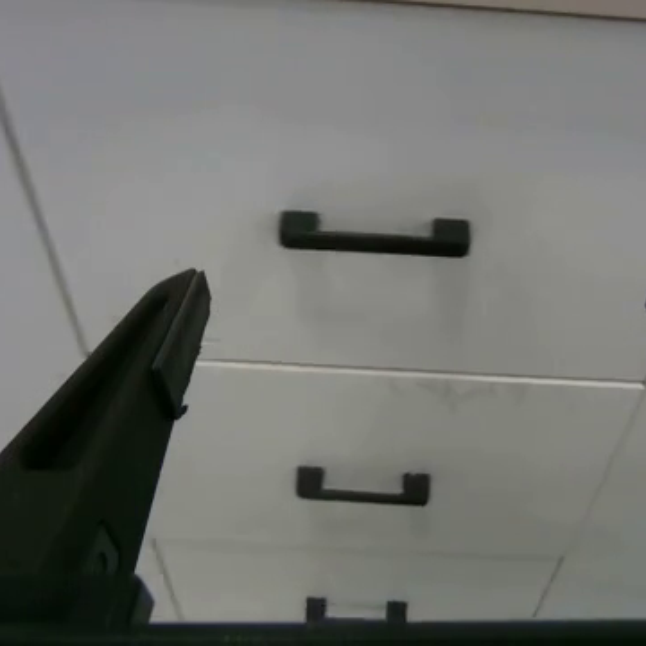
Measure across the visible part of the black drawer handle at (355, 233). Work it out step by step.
Physical size ~ 9.6 cm
Endpoints: (278, 229), (470, 239)
Size in pixels = sqrt((470 - 278)**2 + (239 - 229)**2) = 192 px
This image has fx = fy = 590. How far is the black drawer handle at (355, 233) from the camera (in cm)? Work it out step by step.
Depth = focal length * physical size / size in pixels = 590 * 9.6 / 192 = 29.5 cm
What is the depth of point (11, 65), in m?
0.262
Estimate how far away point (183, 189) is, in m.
0.299
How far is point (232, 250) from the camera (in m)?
0.321
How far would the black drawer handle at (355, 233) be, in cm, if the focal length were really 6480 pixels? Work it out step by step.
Depth = focal length * physical size / size in pixels = 6480 * 9.6 / 192 = 324.0 cm
